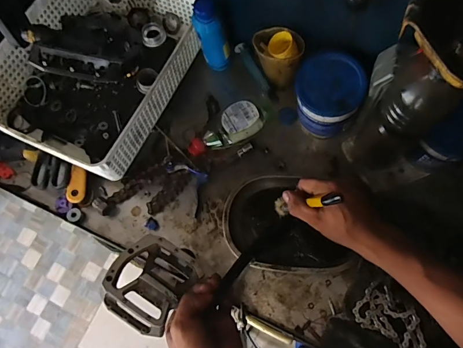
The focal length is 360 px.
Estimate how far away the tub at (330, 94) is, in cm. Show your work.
Edge pixels: (330, 51), (330, 137)
True span ≈ 14.0 cm
Span in the image = 137 - 51 = 86 px
Depth = focal length · true span / span in the image = 360 · 14.0 / 86 = 58.6 cm
